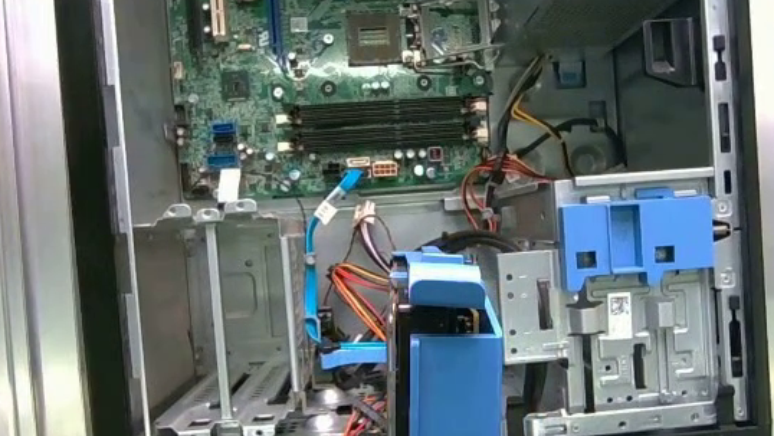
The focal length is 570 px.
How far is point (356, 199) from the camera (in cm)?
45.5
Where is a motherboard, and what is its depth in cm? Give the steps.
Location: (330, 12)
Endpoints: (171, 44), (491, 33)
Size in pixels = √((491 - 171)² + (44 - 33)²) = 320 px
Physical size ≈ 24.6 cm
Distance = focal length · physical size / size in pixels = 570 · 24.6 / 320 = 43.8 cm
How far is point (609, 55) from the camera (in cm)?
46.0
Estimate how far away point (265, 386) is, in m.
0.381
